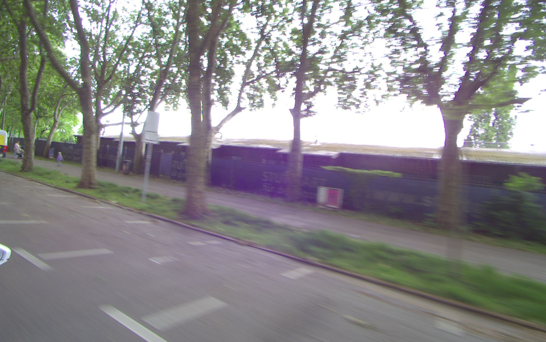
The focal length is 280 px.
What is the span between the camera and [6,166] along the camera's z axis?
63.9ft

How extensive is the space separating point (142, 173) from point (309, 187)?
14449 millimetres

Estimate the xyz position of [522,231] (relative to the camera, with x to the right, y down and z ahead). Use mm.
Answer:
(9854, 2028, 11138)

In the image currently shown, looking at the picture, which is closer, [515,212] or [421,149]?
[515,212]

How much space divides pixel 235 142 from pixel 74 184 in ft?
48.2

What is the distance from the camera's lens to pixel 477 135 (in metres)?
53.5

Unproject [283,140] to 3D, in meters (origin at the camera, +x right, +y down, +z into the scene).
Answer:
(0.94, -3.70, 27.98)

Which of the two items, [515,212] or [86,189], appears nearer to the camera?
[515,212]

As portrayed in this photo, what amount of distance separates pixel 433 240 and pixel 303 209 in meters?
5.77

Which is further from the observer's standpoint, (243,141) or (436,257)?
(243,141)

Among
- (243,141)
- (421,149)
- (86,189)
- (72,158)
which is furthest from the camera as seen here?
(72,158)

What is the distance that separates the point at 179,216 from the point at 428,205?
11.0m

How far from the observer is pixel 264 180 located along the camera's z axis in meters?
17.8

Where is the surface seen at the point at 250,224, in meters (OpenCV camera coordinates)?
(-0.75, 1.42, 9.08)

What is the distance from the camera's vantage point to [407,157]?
17.7m

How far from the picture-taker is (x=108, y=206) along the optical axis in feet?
33.1

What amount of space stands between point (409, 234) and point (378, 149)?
1166cm

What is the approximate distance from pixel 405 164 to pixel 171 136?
27525 mm

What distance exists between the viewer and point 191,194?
9.15 metres

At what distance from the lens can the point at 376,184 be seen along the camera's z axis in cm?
1425

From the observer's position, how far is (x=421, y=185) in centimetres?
1320

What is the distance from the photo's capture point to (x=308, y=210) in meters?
13.5

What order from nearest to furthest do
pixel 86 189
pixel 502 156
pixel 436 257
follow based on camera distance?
pixel 436 257 < pixel 86 189 < pixel 502 156
